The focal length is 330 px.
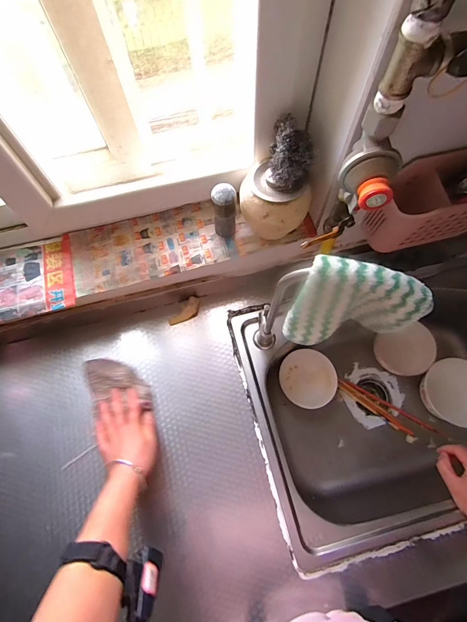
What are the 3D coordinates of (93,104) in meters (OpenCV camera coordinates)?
(-0.179, -0.265, 0.420)

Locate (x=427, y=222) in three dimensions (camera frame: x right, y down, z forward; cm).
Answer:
(26.7, -12.2, 45.0)

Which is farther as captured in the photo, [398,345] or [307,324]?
[398,345]

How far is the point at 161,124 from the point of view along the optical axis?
1.977 feet

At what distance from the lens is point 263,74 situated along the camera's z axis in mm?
383

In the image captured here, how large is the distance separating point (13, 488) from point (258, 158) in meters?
0.653

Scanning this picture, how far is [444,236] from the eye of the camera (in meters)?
0.526

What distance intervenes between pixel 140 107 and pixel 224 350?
0.451m

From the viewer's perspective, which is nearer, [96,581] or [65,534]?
[96,581]

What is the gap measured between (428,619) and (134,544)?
40.83 inches

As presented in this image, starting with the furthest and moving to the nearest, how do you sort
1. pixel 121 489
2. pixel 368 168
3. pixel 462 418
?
pixel 462 418 → pixel 121 489 → pixel 368 168

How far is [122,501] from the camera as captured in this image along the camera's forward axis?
0.423m

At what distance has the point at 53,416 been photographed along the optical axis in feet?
1.860

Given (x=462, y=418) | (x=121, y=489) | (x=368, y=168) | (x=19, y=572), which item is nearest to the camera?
(x=368, y=168)

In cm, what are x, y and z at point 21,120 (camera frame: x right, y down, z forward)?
(-30.9, -27.9, 47.8)

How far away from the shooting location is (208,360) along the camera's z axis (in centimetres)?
60.4

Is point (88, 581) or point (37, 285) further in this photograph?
point (37, 285)

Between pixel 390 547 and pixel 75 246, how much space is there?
2.258 ft

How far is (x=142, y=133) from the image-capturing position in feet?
1.966

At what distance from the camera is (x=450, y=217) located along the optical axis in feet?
1.498

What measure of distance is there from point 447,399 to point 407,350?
13.4cm

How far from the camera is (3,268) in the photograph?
54.4cm

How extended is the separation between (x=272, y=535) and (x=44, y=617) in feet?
1.036
